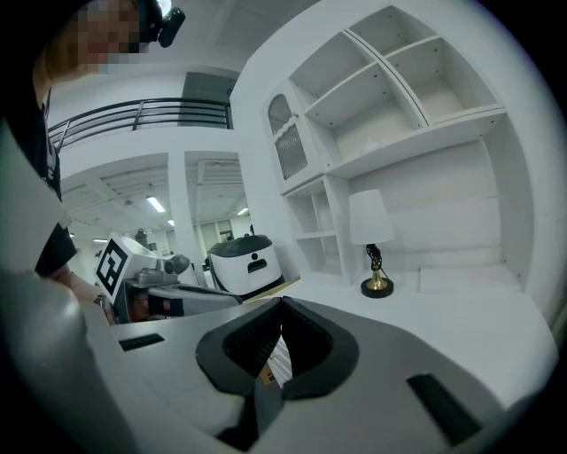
Of the point at column 211, row 111 and the point at column 260, row 122, the shallower in depth is the point at column 260, row 122.
The point at column 308, row 117 appears at a camera distance of 0.53 m.
Looking through the camera, the point at column 202, row 301 is about 0.12 m away.
The point at column 186, row 247 appears at a camera distance of 1.28 m.
The distance of the point at column 259, row 124 from the point at column 186, row 247 is about 1.60 m.
